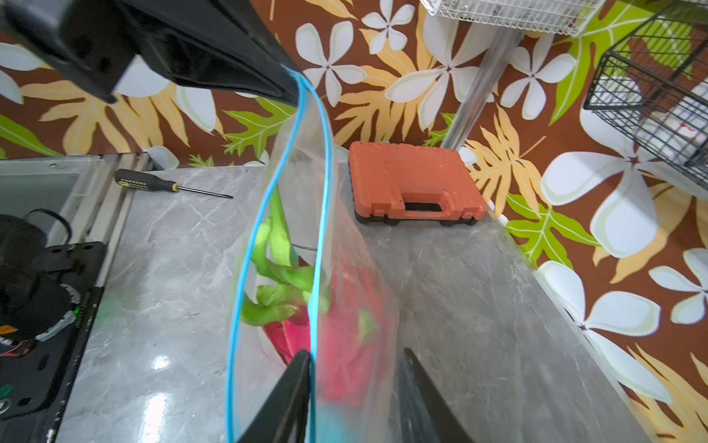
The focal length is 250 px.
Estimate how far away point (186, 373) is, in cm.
30.4
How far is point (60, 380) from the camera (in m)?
0.28
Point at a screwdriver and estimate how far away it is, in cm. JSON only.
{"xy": [131, 179], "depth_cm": 43.3}
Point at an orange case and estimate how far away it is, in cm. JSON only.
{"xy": [406, 179], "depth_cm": 50.5}
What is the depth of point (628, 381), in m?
0.40
